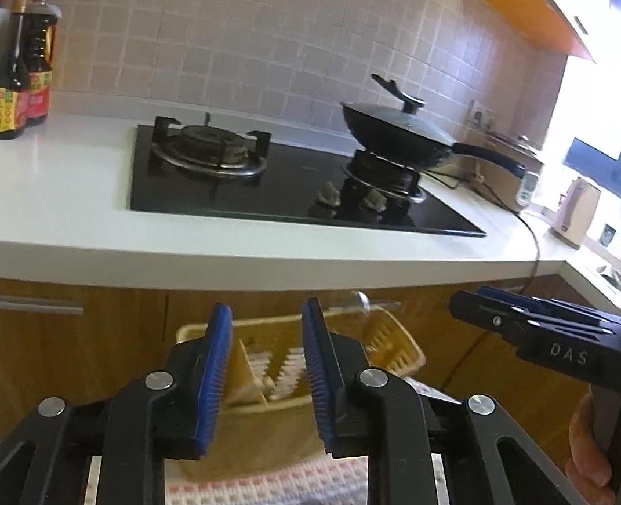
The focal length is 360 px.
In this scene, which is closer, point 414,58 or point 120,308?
point 120,308

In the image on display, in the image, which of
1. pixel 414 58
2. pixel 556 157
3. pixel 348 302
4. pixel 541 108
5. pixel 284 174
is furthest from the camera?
pixel 556 157

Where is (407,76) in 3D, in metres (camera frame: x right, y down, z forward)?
(0.325, -0.552, 1.017)

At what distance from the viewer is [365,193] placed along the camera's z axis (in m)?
0.71

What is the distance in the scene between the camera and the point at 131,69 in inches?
27.39

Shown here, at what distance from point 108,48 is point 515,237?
1138 mm

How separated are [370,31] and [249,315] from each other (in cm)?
87.4

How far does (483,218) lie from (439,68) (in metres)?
0.55

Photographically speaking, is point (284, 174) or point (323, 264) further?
point (284, 174)

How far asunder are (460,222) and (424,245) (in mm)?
242

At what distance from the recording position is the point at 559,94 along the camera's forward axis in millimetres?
1104

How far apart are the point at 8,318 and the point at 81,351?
0.11 m

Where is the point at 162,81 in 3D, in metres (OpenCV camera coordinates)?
(-0.357, -0.418, 0.746)

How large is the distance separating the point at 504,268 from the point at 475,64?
85.3 centimetres

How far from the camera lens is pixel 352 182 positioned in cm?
75.4

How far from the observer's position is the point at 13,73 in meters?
0.40

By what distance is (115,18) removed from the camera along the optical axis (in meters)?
0.60

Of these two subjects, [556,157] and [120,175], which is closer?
[120,175]

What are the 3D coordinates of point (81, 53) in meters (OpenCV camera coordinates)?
(-0.530, -0.465, 0.614)

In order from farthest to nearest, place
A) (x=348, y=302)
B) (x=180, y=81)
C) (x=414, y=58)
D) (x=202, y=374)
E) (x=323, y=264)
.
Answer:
(x=414, y=58)
(x=180, y=81)
(x=348, y=302)
(x=323, y=264)
(x=202, y=374)

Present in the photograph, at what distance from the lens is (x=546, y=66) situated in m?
1.12

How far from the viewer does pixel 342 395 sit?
80mm

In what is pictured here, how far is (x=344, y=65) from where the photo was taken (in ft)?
3.00
